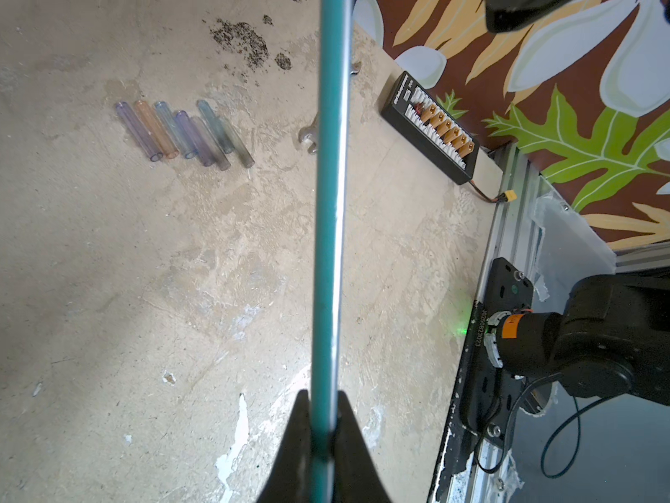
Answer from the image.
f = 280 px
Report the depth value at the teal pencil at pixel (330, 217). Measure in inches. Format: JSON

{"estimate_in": 3}

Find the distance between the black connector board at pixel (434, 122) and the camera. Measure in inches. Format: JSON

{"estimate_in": 14}

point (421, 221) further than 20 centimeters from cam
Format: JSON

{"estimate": true}

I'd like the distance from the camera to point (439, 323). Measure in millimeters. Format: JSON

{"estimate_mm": 320}

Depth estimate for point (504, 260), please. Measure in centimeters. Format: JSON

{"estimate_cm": 38}

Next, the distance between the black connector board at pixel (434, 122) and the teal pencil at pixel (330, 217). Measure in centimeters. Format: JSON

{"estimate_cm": 35}

